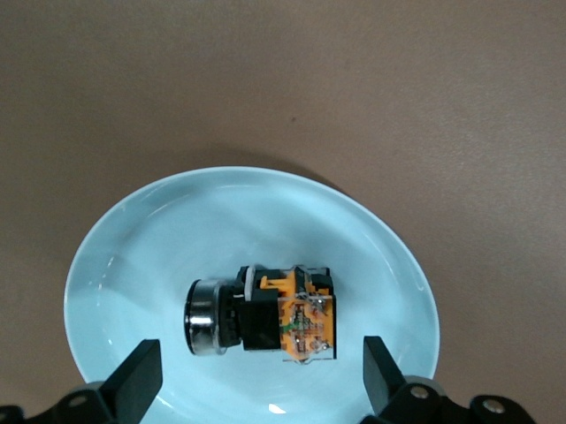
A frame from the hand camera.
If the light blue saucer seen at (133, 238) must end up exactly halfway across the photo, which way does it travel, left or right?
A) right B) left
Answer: A)
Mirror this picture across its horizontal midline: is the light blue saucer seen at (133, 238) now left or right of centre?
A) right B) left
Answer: B)
